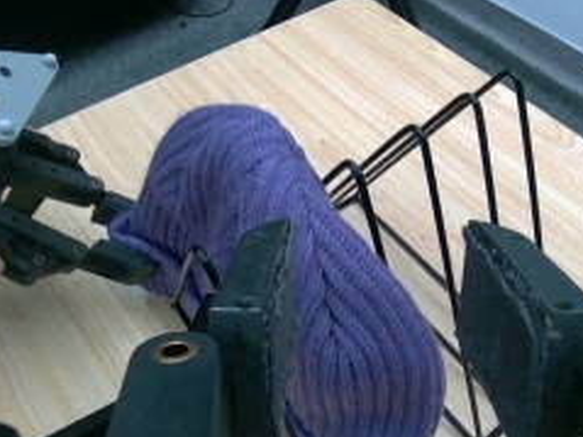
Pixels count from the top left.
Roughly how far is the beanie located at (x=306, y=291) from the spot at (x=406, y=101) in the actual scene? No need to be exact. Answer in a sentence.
The direct distance between the beanie located at (x=306, y=291) and the spot at (x=406, y=101) works out to 34 cm.

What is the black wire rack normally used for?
Holding items upright

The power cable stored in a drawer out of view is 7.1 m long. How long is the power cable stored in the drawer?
The power cable is 7.1 m long.

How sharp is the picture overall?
The picture is somewhat soft and low in resolution, though the main shapes are still clear.

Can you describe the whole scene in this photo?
A purple ribbed knit item sits against a black wire rack on a light wood-grain tabletop. Dark gripper jaws reach in from the bottom of the view, and another dark mechanical gripper at the left is touching the knit item. A dark floor is visible beyond the table.

